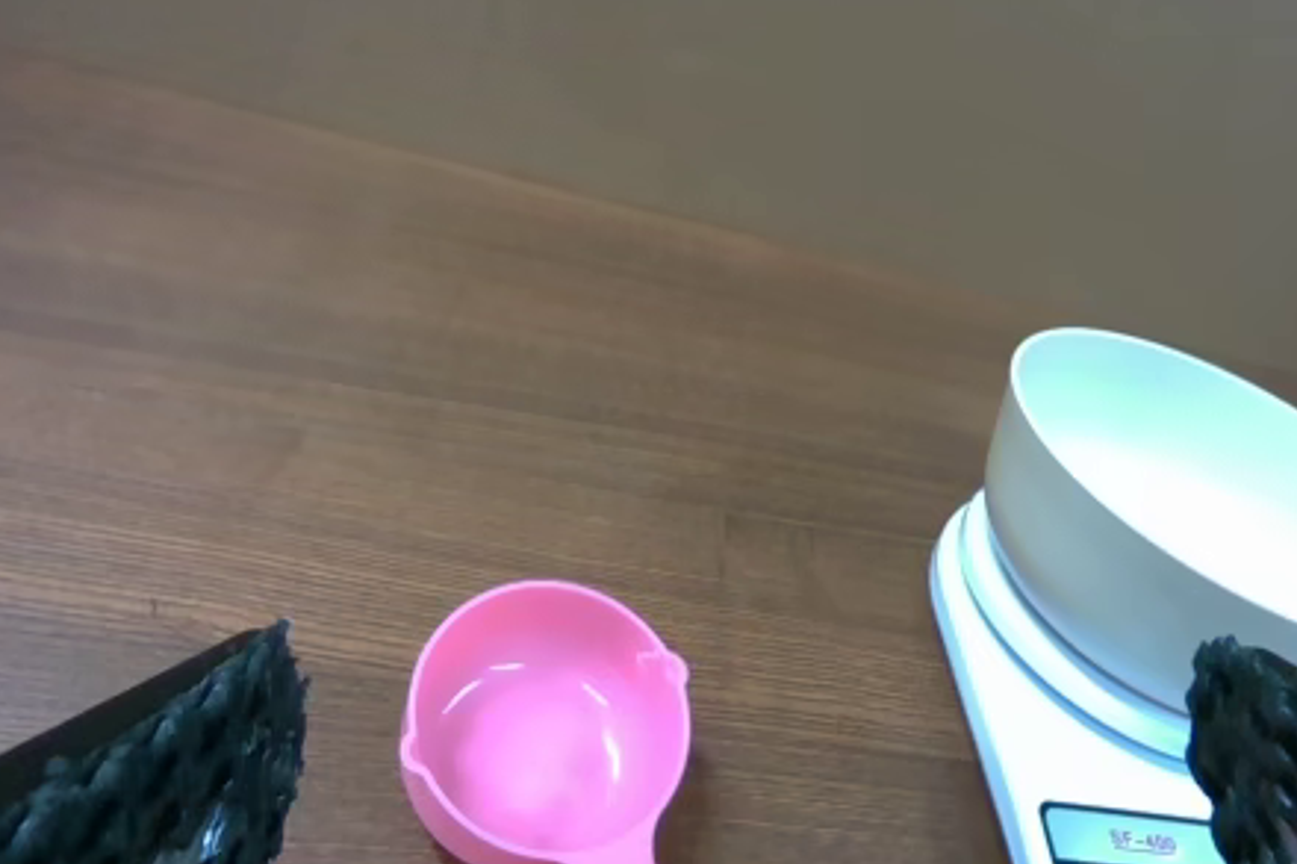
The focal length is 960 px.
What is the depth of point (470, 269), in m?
0.48
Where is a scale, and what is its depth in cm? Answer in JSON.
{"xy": [1103, 809], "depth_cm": 28.7}
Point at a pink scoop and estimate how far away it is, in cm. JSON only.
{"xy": [546, 700], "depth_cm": 27.0}
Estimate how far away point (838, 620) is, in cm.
35.4
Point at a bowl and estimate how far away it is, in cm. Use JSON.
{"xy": [1195, 520], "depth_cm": 39.8}
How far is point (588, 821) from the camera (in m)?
0.25
